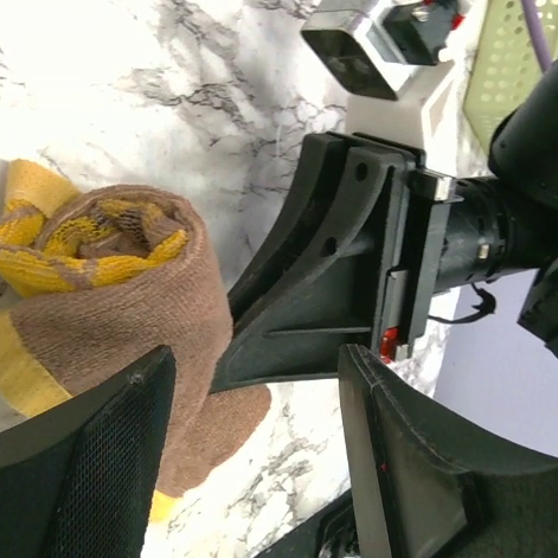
Straight-line range from the fingertips to the mustard-yellow towel at pixel (30,267): 0.073 m.
The gap between the jaw tips and the soft brown towel at pixel (117,331) is about 0.045 m.
